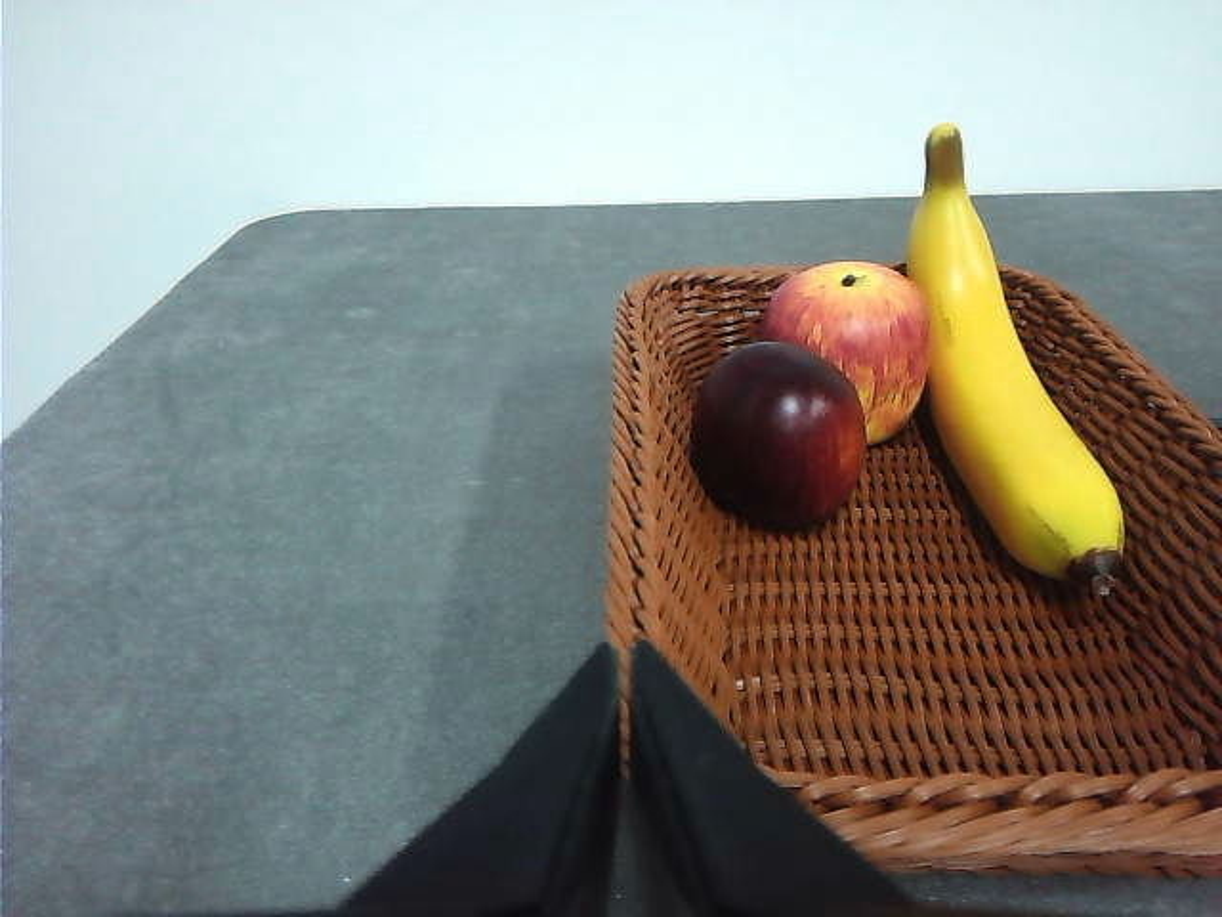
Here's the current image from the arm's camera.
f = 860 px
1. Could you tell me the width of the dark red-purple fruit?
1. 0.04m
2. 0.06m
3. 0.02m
2.
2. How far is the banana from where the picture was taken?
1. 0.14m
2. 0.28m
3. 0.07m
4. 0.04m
2.
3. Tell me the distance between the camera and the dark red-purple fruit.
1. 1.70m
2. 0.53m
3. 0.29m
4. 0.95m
3.
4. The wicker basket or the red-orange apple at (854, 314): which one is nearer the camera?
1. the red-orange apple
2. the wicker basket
2.
